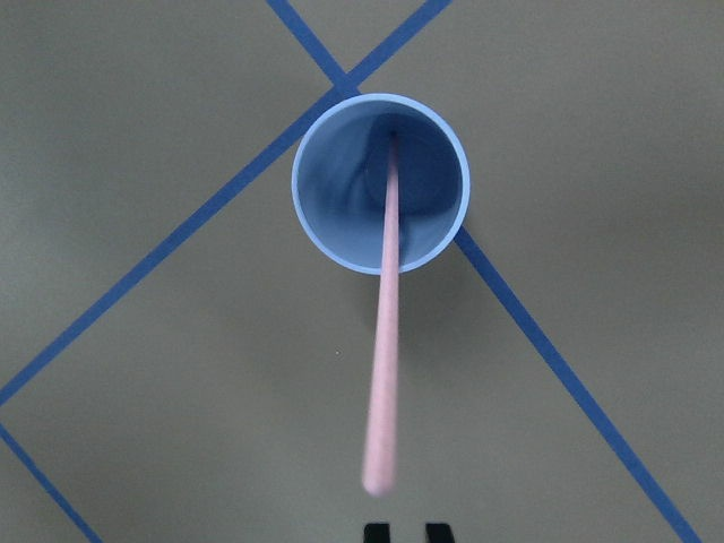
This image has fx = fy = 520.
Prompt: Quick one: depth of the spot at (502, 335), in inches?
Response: It's roughly 13.3 inches from the lens.

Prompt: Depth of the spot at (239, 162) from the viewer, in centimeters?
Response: The camera is 34.6 centimeters from the spot at (239, 162).

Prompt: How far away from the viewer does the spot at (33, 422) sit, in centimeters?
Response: Roughly 42.8 centimeters from the viewpoint.

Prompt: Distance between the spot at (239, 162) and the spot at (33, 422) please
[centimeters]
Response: About 28.5 centimeters apart.

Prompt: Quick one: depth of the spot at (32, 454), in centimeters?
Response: 43.6 centimeters from the camera.

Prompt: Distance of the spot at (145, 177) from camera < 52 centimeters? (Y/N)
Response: Y.

